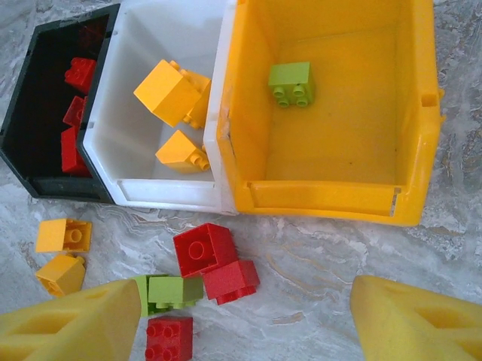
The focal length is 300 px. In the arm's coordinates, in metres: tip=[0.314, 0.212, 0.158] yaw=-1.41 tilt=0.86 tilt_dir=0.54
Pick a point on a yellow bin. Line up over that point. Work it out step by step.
Yellow bin: pixel (323, 199)
Where the gripper would land: (319, 285)
Gap right in the image: about 0.015 m
Gap up in the image: about 0.053 m
Image right, in the arm's axes = (cos(yaw), sin(yaw)) = (cos(-1.41), sin(-1.41)) = (0.160, -0.987)
Image up, in the arm's axes = (-sin(yaw), cos(yaw)) = (0.987, 0.160)
Move = gap right * image right + gap up * image up = 0.015 * (0.160, -0.987) + 0.053 * (0.987, 0.160) = (0.055, -0.006) m
Goal = tip + move = (0.314, 0.212) + (0.055, -0.006) = (0.369, 0.206) m
Distance to move = sqrt(0.055^2 + (-0.006)^2) = 0.055 m
Lined up before the move (within 0.02 m)? 0.055 >= 0.02, so no
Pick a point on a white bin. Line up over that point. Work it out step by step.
White bin: pixel (150, 191)
Where the gripper would land: (319, 285)
Gap right in the image: about -0.123 m
Gap up in the image: about 0.077 m
Image right, in the arm's axes = (cos(yaw), sin(yaw)) = (cos(-1.41), sin(-1.41)) = (0.160, -0.987)
Image up, in the arm's axes = (-sin(yaw), cos(yaw)) = (0.987, 0.160)
Move = gap right * image right + gap up * image up = -0.123 * (0.160, -0.987) + 0.077 * (0.987, 0.160) = (0.056, 0.134) m
Goal = tip + move = (0.314, 0.212) + (0.056, 0.134) = (0.370, 0.346) m
Distance to move = sqrt(0.056^2 + 0.134^2) = 0.145 m
Lined up before the move (within 0.02 m)? 0.145 >= 0.02, so no
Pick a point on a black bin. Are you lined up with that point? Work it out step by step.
Black bin: pixel (22, 143)
Where the gripper would land: (319, 285)
Gap right in the image: about -0.270 m
Gap up in the image: about 0.140 m
Image right, in the arm's axes = (cos(yaw), sin(yaw)) = (cos(-1.41), sin(-1.41)) = (0.160, -0.987)
Image up, in the arm's axes = (-sin(yaw), cos(yaw)) = (0.987, 0.160)
Move = gap right * image right + gap up * image up = -0.270 * (0.160, -0.987) + 0.140 * (0.987, 0.160) = (0.095, 0.289) m
Goal = tip + move = (0.314, 0.212) + (0.095, 0.289) = (0.409, 0.501) m
Distance to move = sqrt(0.095^2 + 0.289^2) = 0.304 m
Lined up (within 0.02 m)? 0.304 >= 0.02, so no
